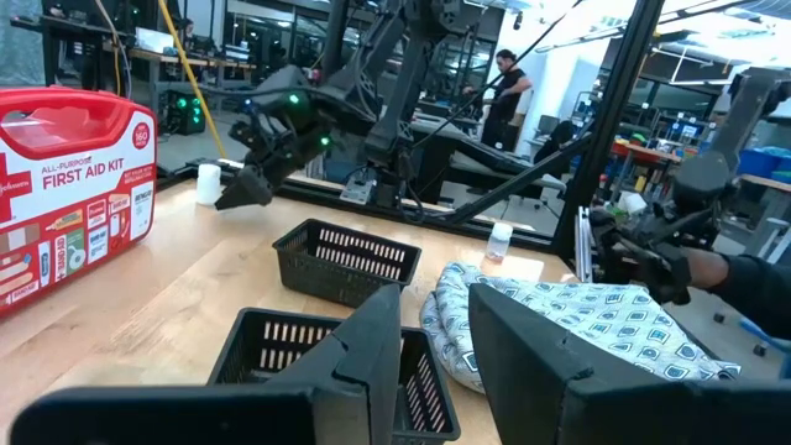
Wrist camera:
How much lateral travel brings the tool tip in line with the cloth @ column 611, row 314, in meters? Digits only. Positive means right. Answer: 0.24
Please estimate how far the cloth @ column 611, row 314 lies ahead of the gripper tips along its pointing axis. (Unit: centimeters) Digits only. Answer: 31
